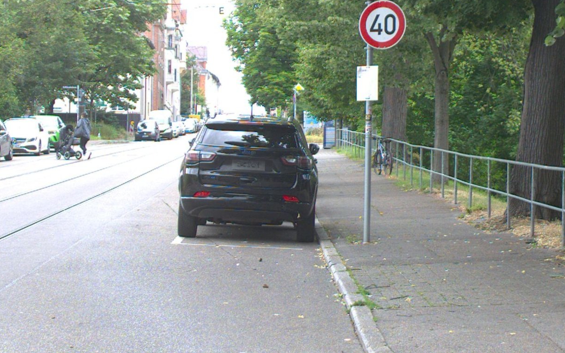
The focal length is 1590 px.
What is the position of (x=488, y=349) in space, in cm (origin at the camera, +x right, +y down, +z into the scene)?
(133, 111, 1030)

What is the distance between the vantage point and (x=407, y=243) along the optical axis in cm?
1973

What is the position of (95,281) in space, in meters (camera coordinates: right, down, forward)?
(-1.74, 0.97, 14.83)

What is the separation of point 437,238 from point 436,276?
214 inches

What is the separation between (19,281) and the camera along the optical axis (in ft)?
47.9

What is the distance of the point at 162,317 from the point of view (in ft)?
40.8

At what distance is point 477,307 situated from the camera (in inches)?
499

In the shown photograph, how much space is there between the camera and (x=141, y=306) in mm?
13047

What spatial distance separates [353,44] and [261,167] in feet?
55.2

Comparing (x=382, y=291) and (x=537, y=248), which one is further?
(x=537, y=248)

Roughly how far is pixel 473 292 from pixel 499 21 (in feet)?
30.3

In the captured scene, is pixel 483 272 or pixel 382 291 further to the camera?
pixel 483 272

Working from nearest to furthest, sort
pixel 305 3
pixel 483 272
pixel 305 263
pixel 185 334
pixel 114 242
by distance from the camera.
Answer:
pixel 185 334 → pixel 483 272 → pixel 305 263 → pixel 114 242 → pixel 305 3

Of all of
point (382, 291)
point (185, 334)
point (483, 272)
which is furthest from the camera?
point (483, 272)

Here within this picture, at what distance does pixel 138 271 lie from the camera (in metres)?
15.9

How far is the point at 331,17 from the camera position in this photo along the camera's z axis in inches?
1358

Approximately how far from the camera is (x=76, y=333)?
11266 mm

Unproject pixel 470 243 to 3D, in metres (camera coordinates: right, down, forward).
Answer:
(2.34, 0.83, 19.81)

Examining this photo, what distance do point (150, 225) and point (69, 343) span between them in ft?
39.1

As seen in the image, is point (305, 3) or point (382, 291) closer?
point (382, 291)

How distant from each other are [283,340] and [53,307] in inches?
100

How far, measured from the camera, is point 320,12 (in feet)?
111

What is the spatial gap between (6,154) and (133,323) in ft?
133
